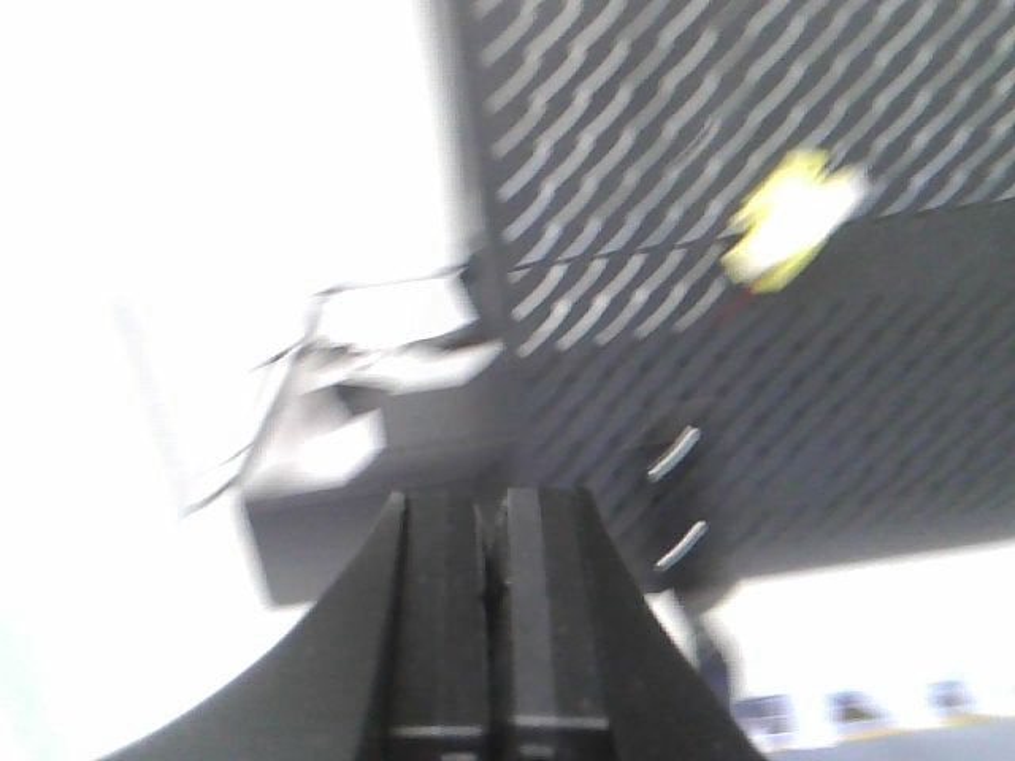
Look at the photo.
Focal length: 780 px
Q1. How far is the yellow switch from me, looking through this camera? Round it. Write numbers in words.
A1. twelve inches

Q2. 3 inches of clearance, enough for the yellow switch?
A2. yes

